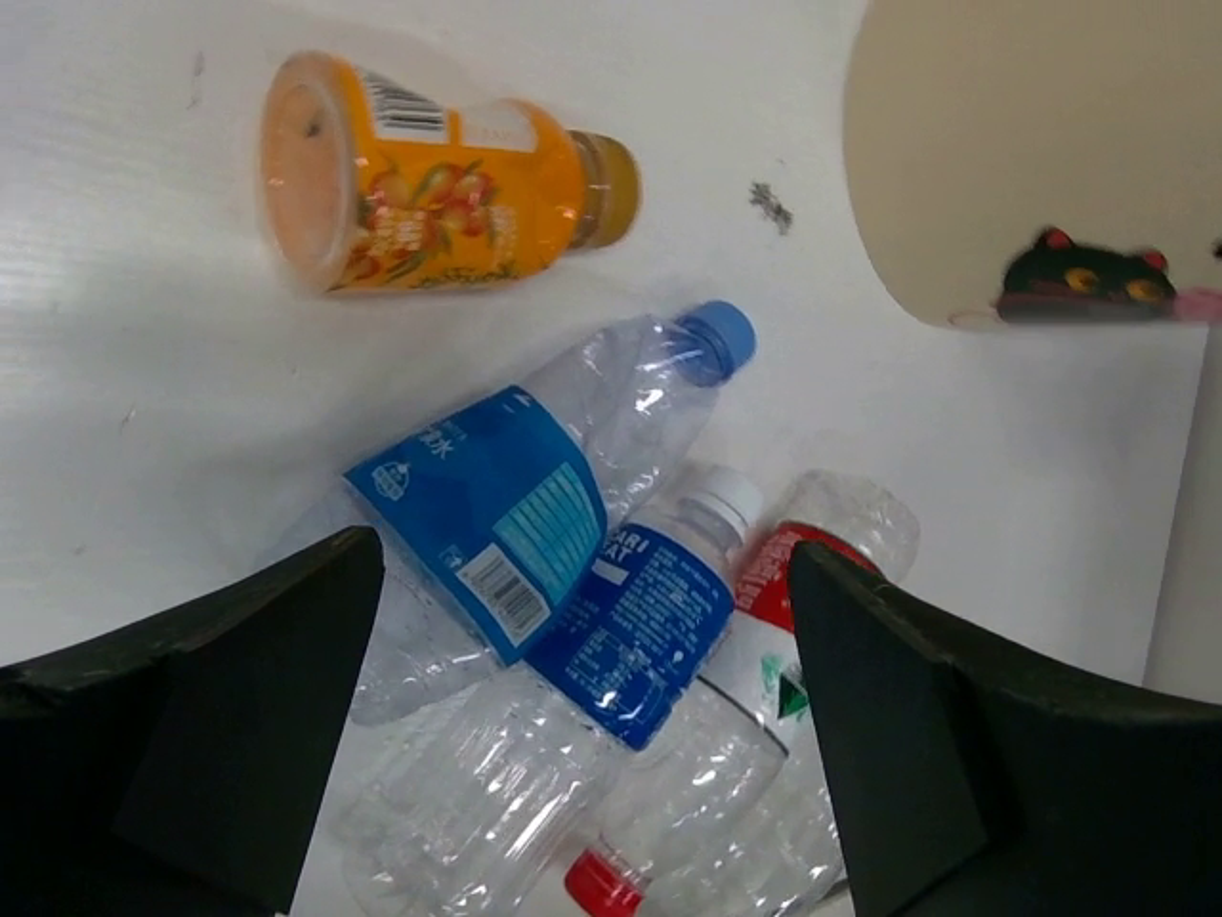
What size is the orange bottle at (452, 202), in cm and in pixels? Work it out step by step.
True size ≈ 11.6 cm
Edge pixels: (262, 157), (613, 241)
Apparent size = √((613 - 262)² + (241 - 157)²) = 361 px
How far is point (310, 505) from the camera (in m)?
0.254
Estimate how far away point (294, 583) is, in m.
0.112
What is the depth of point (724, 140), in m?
0.330
